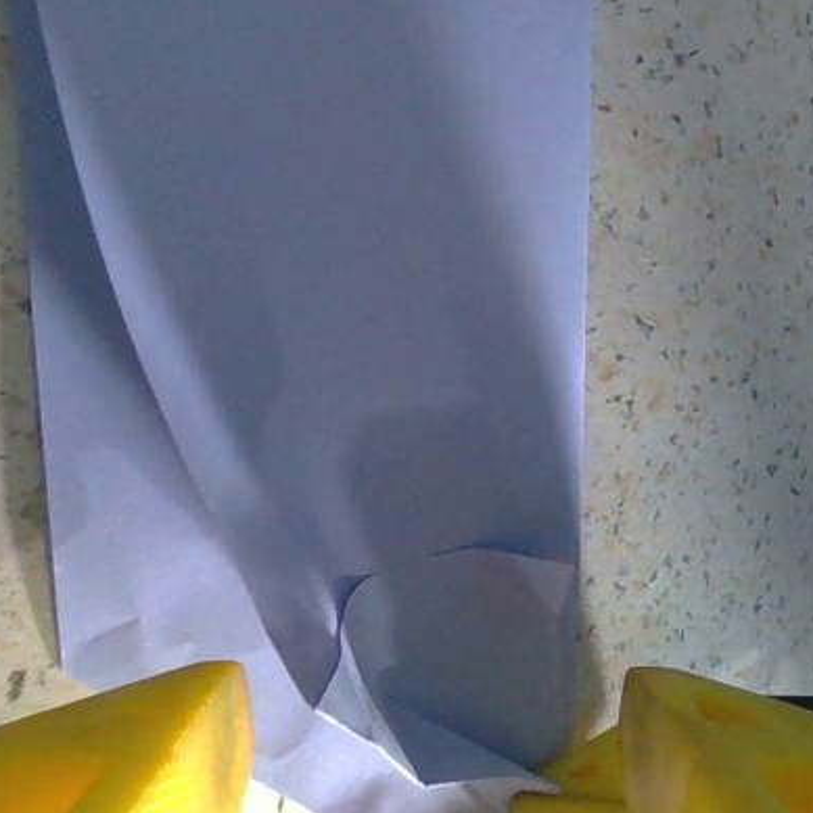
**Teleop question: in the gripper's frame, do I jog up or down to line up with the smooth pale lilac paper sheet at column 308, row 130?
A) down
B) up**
B

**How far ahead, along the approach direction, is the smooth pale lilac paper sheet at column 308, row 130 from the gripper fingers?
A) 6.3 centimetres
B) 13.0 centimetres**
A

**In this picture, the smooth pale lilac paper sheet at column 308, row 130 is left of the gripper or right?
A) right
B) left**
B

